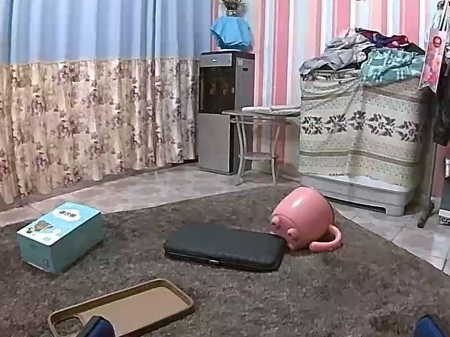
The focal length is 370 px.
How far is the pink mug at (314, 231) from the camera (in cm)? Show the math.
Physical size ≈ 9.9 cm
Edges: (283, 197), (331, 250)
Apparent size = √((331 - 283)² + (250 - 197)²) = 72 px
Depth = focal length × physical size / apparent size = 370 × 9.9 / 72 = 50.9 cm
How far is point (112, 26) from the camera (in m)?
2.30
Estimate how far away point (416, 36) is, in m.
2.15
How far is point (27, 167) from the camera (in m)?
2.12
